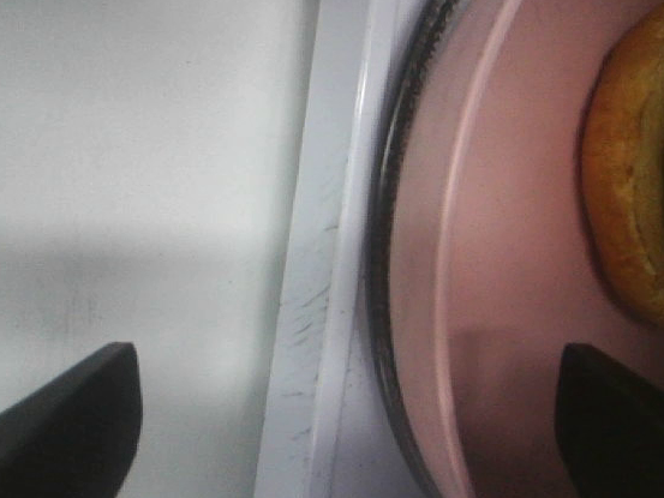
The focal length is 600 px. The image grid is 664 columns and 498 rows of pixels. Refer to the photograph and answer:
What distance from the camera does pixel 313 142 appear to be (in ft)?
0.52

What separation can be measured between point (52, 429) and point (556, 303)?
0.469 feet

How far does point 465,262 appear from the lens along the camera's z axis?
0.16m

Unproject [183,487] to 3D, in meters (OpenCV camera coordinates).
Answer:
(-0.046, 0.074, 0.192)

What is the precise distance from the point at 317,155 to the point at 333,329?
4.5 cm

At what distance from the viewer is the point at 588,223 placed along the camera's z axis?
180mm

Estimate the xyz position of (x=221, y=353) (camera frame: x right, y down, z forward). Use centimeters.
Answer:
(-3.5, 3.3, 19.1)

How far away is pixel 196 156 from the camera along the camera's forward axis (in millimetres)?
177

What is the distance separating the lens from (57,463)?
89mm

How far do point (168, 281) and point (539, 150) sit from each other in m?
0.11

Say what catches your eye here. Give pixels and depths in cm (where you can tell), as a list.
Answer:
- round pink plate [507, 204]: 16.6 cm
- clear glass turntable [382, 264]

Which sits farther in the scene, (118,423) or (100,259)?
(100,259)

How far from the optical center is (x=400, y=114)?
14.0 cm

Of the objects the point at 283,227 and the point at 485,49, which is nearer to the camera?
the point at 485,49

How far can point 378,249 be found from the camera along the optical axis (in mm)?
144

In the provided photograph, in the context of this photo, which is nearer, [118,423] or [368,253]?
[118,423]

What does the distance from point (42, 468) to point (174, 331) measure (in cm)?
9.8

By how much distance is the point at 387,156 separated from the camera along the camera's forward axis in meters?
0.14
